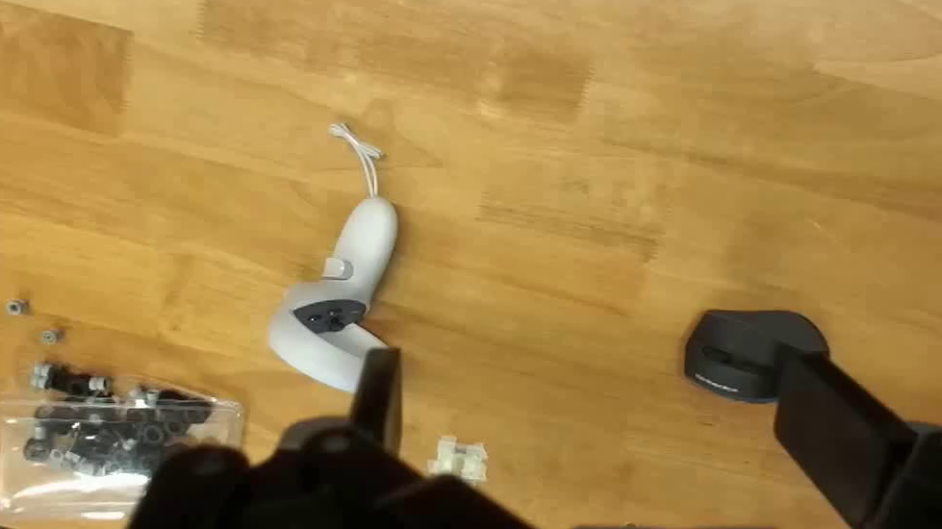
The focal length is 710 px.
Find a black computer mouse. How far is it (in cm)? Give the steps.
Position in the image: (743, 340)
Endpoints: (755, 401), (757, 311)
Size in pixels = √((757 − 755)² + (401 − 311)²) = 90 px
Actual size ≈ 6.6 cm
Depth = focal length × actual size ÷ size in pixels = 710 × 6.6 ÷ 90 = 52.1 cm
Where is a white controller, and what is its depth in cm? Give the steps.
Position in the image: (319, 338)
Endpoints: (313, 377), (375, 180)
Size in pixels = √((375 − 313)² + (377 − 180)²) = 207 px
Actual size ≈ 15.3 cm
Depth = focal length × actual size ÷ size in pixels = 710 × 15.3 ÷ 207 = 52.5 cm
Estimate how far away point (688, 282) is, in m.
0.527
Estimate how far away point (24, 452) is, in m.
0.605
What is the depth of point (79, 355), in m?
0.589
